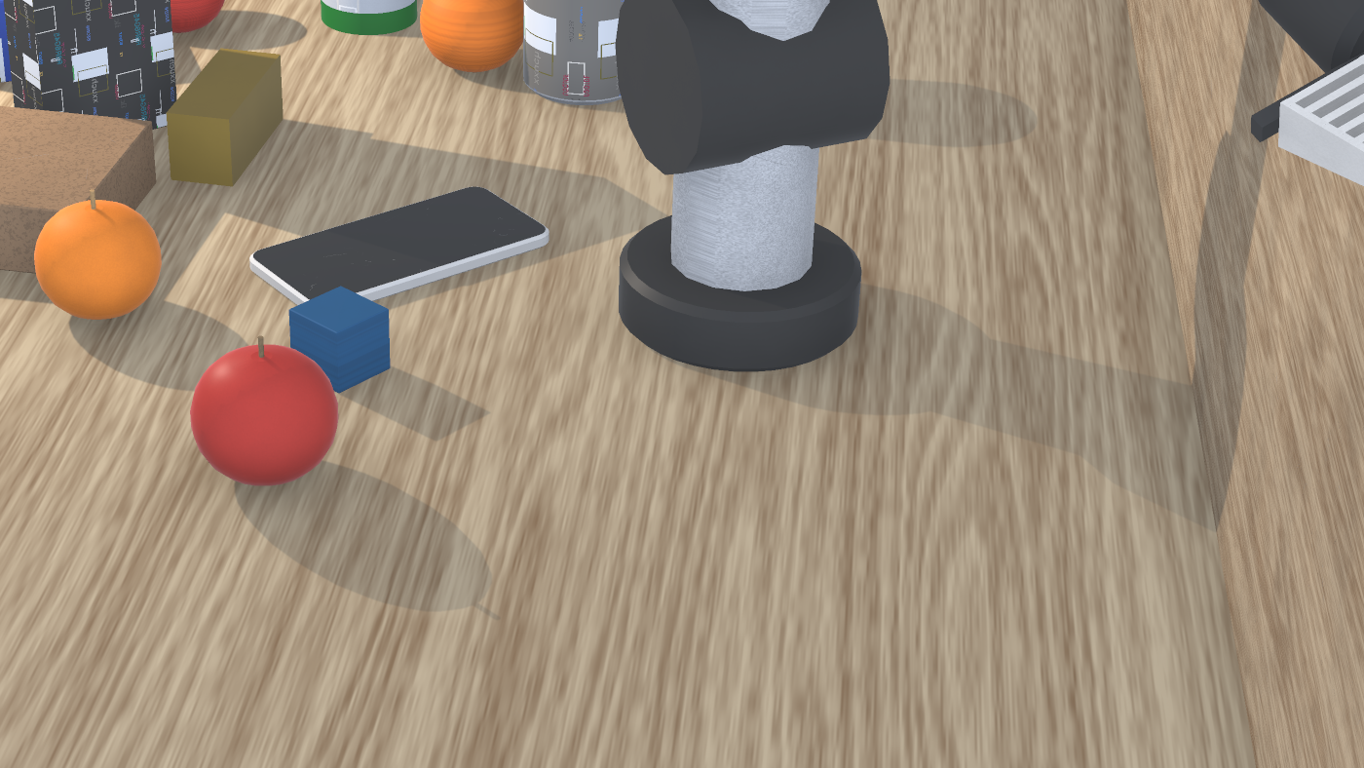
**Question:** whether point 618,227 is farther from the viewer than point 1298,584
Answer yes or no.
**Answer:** Yes

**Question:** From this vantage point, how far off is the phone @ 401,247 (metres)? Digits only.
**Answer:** 1.44

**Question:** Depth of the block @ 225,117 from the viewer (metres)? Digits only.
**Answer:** 1.50

